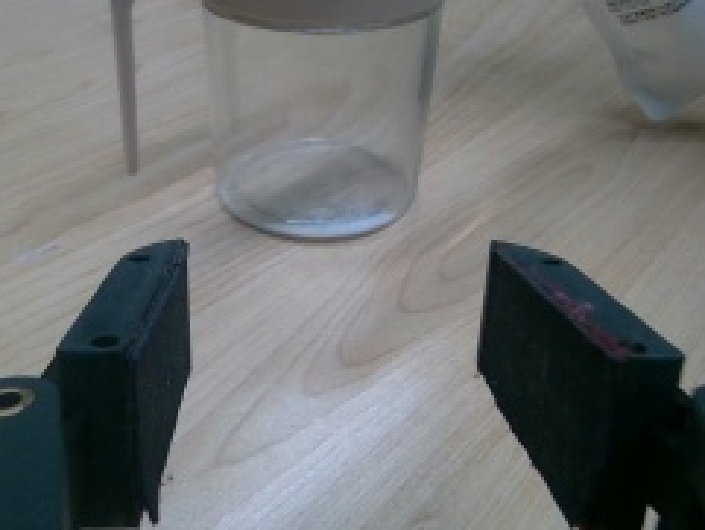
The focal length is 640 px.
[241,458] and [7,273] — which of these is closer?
[241,458]

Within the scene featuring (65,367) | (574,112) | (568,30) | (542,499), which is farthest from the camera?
(568,30)

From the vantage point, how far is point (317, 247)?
0.733 feet

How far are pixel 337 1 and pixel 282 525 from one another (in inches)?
5.28

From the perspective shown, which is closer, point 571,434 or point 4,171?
point 571,434

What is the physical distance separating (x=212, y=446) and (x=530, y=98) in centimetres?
25.1

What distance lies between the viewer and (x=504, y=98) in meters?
0.328

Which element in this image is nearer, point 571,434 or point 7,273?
point 571,434

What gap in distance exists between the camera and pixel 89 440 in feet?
0.228

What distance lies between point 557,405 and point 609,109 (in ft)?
0.907

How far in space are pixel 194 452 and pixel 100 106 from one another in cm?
20.7

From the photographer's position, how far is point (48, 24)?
38.5cm

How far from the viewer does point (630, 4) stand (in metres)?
0.269

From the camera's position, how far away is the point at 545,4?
1.496 ft

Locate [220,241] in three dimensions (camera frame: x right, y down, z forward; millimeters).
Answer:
(-47, -8, 222)

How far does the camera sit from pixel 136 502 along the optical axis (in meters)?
0.074

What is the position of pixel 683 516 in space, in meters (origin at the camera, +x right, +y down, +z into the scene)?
(0.033, 0.026, 0.069)

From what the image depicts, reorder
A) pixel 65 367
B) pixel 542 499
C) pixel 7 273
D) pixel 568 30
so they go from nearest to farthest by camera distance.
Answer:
pixel 65 367, pixel 542 499, pixel 7 273, pixel 568 30

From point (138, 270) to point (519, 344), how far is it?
5.4 centimetres

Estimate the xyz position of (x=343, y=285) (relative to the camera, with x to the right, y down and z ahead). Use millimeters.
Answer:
(-4, 7, 208)

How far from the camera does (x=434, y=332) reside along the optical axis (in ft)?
0.640

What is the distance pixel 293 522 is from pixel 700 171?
0.231 m

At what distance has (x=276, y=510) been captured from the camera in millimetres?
146
